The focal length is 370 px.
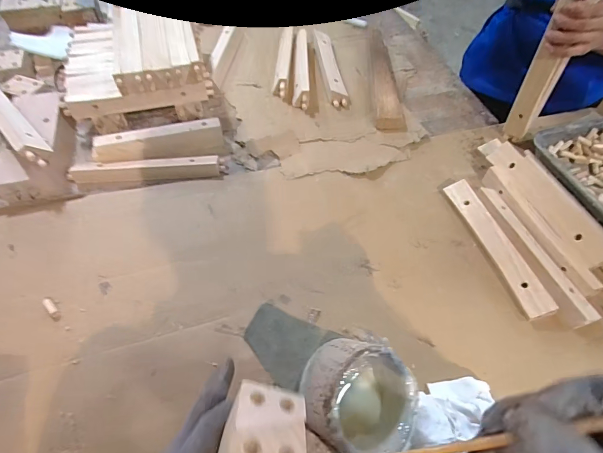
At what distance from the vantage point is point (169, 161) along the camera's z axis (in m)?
0.651

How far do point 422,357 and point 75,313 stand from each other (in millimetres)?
475

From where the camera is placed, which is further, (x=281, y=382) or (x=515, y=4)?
(x=515, y=4)

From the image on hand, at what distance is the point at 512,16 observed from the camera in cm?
81.3

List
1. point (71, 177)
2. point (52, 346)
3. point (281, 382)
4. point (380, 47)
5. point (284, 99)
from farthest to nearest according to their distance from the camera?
point (380, 47), point (284, 99), point (71, 177), point (52, 346), point (281, 382)

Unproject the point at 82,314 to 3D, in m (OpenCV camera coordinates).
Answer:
(-0.302, 0.122, 0.506)

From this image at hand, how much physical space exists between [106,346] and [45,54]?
0.701m

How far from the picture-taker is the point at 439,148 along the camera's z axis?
2.400 feet

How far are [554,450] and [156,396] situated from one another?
42.8 centimetres

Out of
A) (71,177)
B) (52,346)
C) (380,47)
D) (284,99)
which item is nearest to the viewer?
(52,346)

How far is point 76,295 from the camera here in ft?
1.707

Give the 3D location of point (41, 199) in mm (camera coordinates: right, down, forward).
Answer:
(-434, -45, 612)

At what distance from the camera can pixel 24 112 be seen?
0.653m

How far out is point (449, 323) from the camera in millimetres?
519

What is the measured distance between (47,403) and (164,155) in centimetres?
42.1

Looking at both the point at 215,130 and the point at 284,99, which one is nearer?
the point at 215,130

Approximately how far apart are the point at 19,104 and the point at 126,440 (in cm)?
62.4

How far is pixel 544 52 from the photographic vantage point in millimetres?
594

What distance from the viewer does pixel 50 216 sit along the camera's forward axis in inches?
23.13

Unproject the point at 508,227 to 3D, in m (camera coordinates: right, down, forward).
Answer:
(0.328, 0.001, 0.581)

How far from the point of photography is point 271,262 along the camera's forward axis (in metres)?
0.559

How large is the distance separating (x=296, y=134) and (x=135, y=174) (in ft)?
1.010

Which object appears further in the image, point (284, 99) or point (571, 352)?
point (284, 99)
